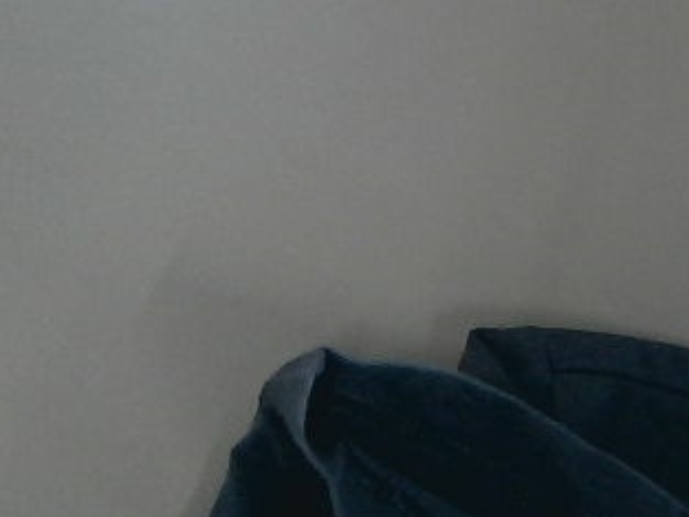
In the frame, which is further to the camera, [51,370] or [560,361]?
[560,361]

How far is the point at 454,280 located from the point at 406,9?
0.072 meters

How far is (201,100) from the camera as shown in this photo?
0.242 m

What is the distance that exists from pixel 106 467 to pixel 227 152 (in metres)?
0.075

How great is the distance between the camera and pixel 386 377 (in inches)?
9.19

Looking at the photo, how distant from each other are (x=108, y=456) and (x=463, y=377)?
7.9 cm

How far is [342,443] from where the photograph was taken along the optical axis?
9.14 inches

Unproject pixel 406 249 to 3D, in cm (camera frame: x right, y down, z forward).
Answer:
(1.5, -0.2, 25.0)

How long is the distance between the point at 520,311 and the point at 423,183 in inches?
1.58

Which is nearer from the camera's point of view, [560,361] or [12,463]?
[12,463]

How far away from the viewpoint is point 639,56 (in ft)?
0.924

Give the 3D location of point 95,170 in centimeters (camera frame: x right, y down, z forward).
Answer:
(-5.6, -2.0, 23.2)

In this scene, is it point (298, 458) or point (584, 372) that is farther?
point (584, 372)

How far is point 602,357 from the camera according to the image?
10.13 inches

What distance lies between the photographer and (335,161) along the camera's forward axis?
249 mm

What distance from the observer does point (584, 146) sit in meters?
0.271

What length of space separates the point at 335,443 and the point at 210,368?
3.2 centimetres

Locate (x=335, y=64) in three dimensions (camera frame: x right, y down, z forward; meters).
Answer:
(-0.002, -0.049, 0.254)

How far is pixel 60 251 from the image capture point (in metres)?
0.226

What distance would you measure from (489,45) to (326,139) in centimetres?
5.5

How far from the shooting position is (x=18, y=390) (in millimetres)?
218
